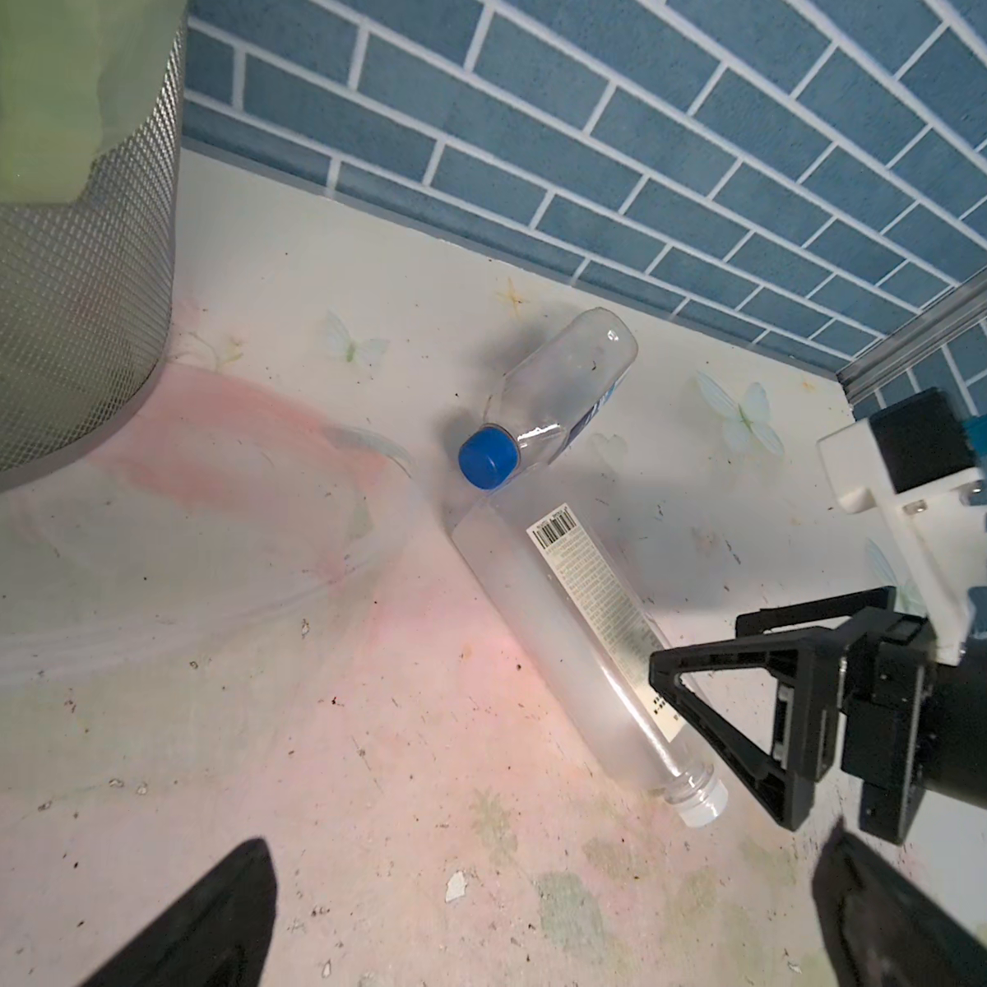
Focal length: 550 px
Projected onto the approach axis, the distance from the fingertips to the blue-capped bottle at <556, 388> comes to 0.285 m.
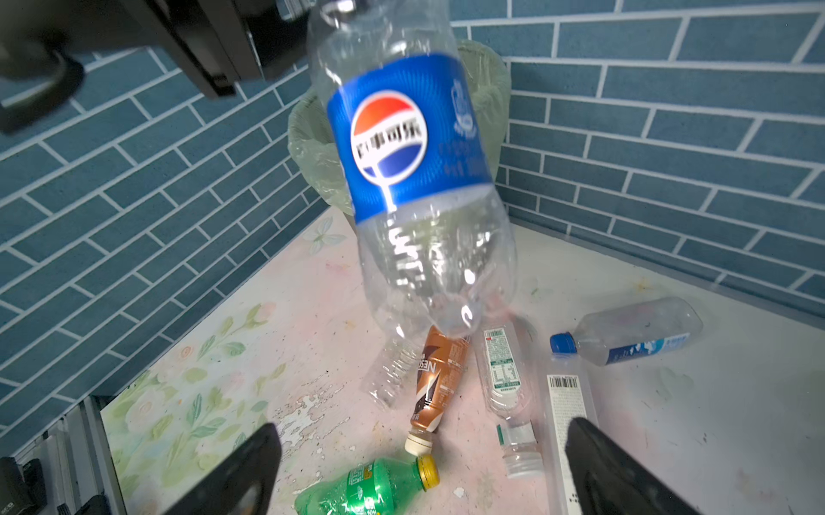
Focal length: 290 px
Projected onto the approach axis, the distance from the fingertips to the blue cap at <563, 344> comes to 0.229 m.
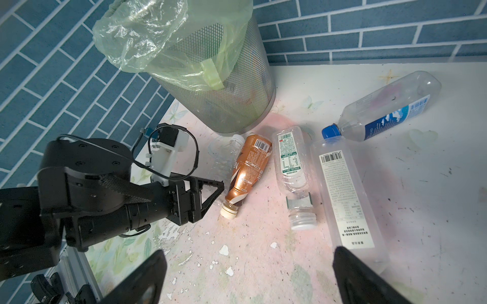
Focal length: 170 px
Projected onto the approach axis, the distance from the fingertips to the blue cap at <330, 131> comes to 0.223 m.
